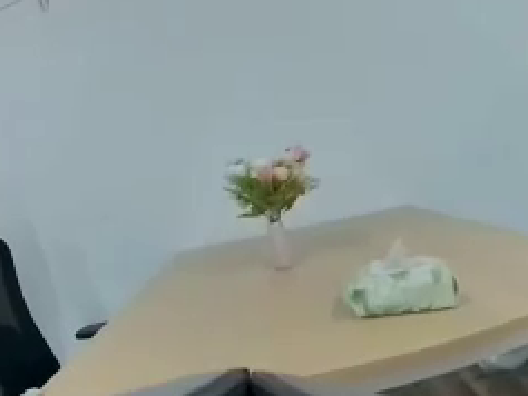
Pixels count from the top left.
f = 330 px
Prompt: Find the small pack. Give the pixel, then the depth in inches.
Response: x=404, y=290, 18 inches

